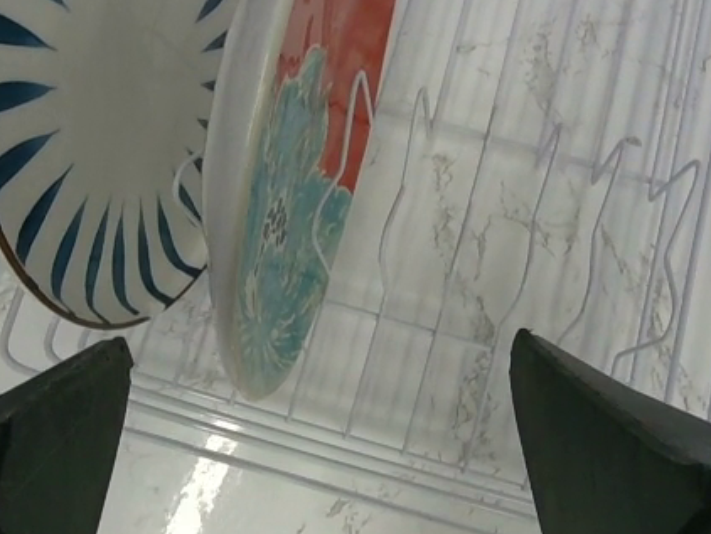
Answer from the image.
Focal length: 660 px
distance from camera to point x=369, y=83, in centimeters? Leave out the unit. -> 33.0
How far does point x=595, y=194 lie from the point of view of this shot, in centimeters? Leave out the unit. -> 38.1
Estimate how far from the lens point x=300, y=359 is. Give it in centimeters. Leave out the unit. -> 35.2
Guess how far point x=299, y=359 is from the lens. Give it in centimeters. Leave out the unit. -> 35.2
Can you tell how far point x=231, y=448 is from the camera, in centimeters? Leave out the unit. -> 34.1
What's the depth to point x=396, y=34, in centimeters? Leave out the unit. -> 39.2
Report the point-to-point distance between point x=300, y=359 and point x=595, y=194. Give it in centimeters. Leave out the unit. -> 19.1
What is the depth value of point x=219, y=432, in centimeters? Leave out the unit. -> 34.2
